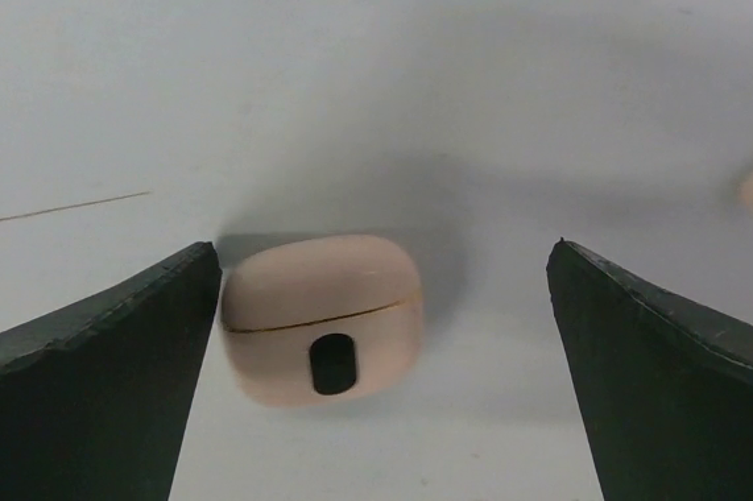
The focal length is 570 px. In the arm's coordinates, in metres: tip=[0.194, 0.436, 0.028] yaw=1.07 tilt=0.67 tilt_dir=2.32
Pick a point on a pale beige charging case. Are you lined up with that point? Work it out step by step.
Pale beige charging case: at (323, 295)
Spot straight below the gripper: (382, 252)
Error right in the image ≈ -0.017 m
Error up in the image ≈ -0.007 m
Image right, in the arm's axes = (cos(yaw), sin(yaw)) = (cos(1.07), sin(1.07)) = (0.480, 0.877)
Image up, in the arm's axes = (-sin(yaw), cos(yaw)) = (-0.877, 0.480)
Move = error right * image right + error up * image up = -0.017 * (0.480, 0.877) + (-0.007) * (-0.877, 0.480) = (-0.002, -0.018) m
Goal = tip + move = (0.194, 0.436) + (-0.002, -0.018) = (0.192, 0.418) m
Distance to move = sqrt((-0.002)^2 + (-0.018)^2) = 0.018 m
Lined up (within 0.02 m)? 0.018 < 0.02, so yes
